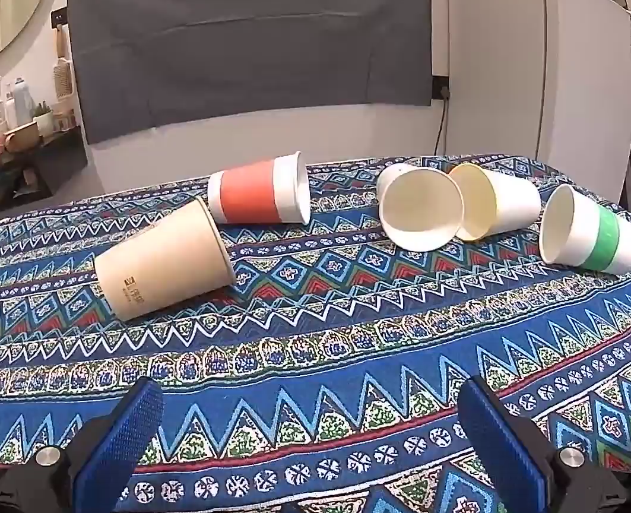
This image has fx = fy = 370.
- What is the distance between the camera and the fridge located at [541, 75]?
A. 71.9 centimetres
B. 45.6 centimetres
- A
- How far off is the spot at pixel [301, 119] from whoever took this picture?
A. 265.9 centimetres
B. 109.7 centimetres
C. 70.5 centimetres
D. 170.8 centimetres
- B
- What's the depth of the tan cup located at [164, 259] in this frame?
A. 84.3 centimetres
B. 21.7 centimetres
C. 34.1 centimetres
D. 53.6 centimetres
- B
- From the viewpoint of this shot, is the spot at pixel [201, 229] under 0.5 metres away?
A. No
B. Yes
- B
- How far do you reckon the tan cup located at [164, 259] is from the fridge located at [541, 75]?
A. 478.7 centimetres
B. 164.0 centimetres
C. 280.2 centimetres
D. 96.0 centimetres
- D
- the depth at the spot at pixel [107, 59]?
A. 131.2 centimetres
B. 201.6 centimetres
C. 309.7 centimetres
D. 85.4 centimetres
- D
